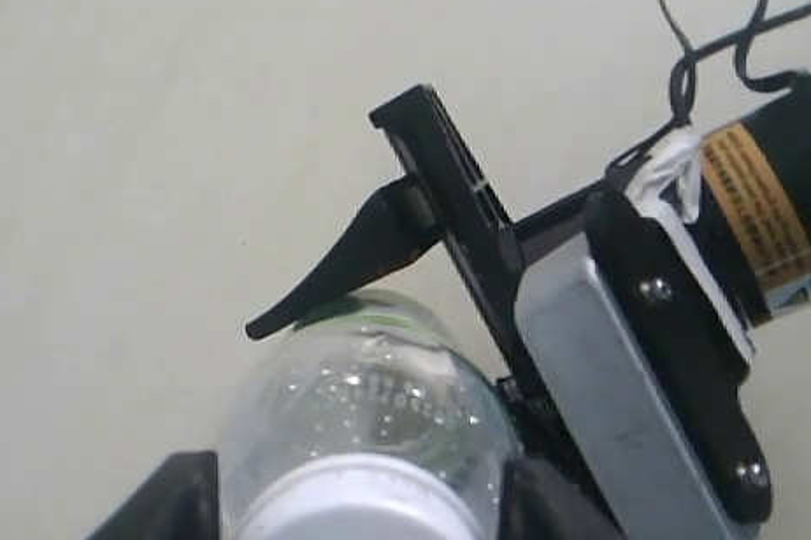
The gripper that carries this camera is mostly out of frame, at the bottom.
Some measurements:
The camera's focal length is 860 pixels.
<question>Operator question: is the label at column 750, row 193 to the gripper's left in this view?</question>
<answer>no</answer>
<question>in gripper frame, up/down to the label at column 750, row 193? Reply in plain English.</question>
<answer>Seen from the wrist camera, the label at column 750, row 193 sits off the gripper axis vertically, at 1.3 centimetres up.</answer>
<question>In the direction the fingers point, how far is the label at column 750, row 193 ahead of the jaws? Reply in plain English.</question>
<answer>Only counting the approach direction, the label at column 750, row 193 is forward of the fingertip plane by 13.1 centimetres.</answer>
